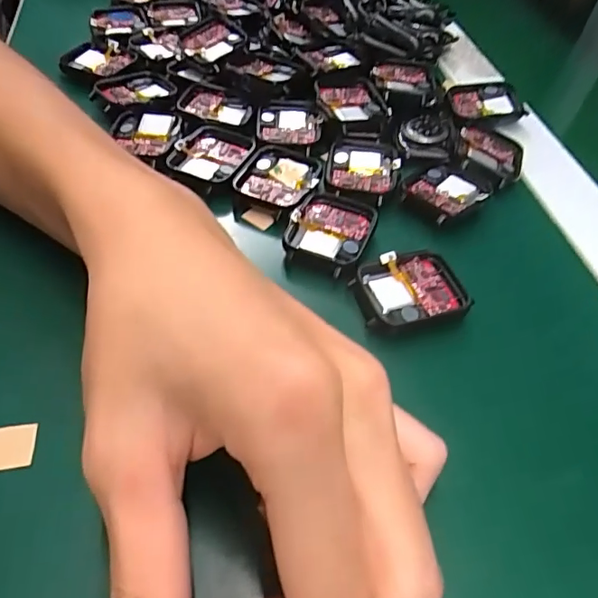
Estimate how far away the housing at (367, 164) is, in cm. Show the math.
Edge pixels: (326, 168), (400, 168)
True size ≈ 4.0 cm
Apparent size = 400 - 326 = 74 px
Focal length ≈ 510 px
Depth = focal length × true size / apparent size = 510 × 4.0 / 74 = 27.6 cm
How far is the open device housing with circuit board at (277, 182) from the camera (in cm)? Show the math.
Edge pixels: (245, 166), (315, 188)
True size ≈ 3.8 cm
Apparent size = √((315 - 245)² + (188 - 166)²) = 73 px
Depth = focal length × true size / apparent size = 510 × 3.8 / 73 = 26.5 cm
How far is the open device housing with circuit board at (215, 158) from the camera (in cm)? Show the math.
Edge pixels: (175, 143), (242, 164)
True size ≈ 3.7 cm
Apparent size = √((242 - 175)² + (164 - 143)²) = 70 px
Depth = focal length × true size / apparent size = 510 × 3.7 / 70 = 27.0 cm
